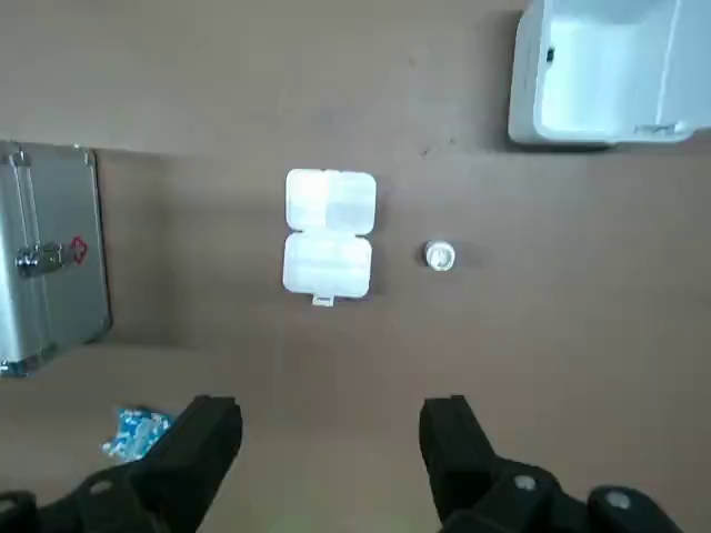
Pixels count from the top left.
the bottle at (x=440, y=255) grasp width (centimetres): 3.8
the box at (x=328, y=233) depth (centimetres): 53.9
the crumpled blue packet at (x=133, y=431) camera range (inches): 24.1
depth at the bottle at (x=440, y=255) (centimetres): 50.7
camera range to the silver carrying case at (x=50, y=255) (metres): 0.471
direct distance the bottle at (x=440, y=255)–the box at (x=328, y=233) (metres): 0.141
